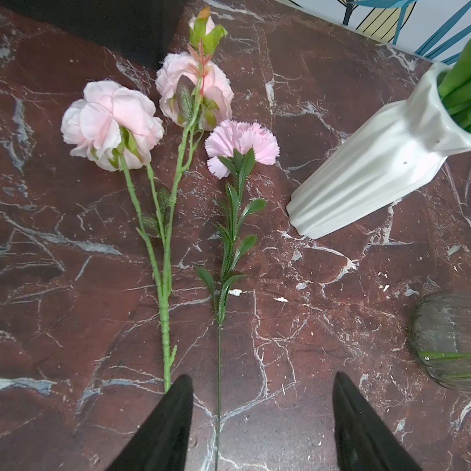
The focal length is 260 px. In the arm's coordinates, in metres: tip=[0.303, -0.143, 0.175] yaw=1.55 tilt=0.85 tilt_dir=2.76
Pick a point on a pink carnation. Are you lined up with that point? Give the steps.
Pink carnation: at (242, 136)
Where the gripper would land, going straight down: (194, 349)
Offset right in the image ≈ 0.022 m
Offset up in the image ≈ 0.176 m
Image right, in the arm's axes = (cos(yaw), sin(yaw)) = (cos(1.55), sin(1.55)) = (0.021, 1.000)
Image up, in the arm's axes = (-sin(yaw), cos(yaw)) = (-1.000, 0.021)
Move = offset right × image right + offset up × image up = 0.022 × (0.021, 1.000) + 0.176 × (-1.000, 0.021) = (-0.176, 0.026) m
Target = tip + move = (0.303, -0.143) + (-0.176, 0.026) = (0.127, -0.117) m
Distance to move = √((-0.176)² + 0.026²) = 0.178 m
Lined up (within 0.02 m)? 0.178 ≥ 0.02, so no
